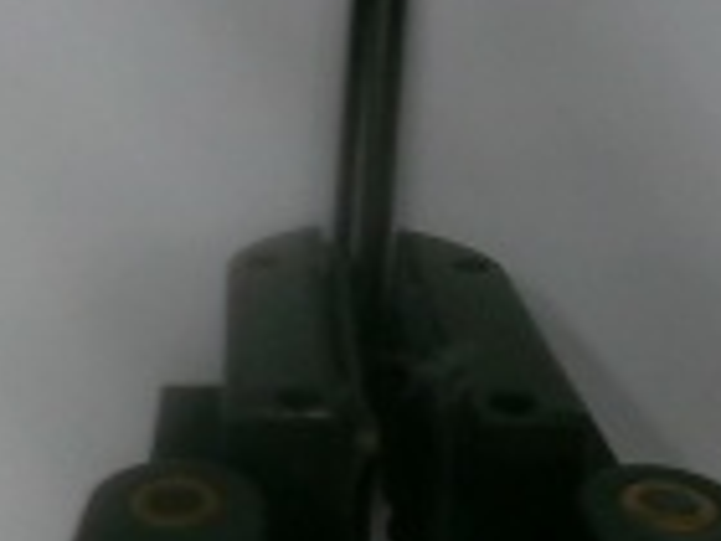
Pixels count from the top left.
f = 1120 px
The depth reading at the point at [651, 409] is 0.12 metres.
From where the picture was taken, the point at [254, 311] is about 0.09 metres away.
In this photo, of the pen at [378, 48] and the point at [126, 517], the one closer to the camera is the point at [126, 517].
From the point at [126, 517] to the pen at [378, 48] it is 0.06 metres.
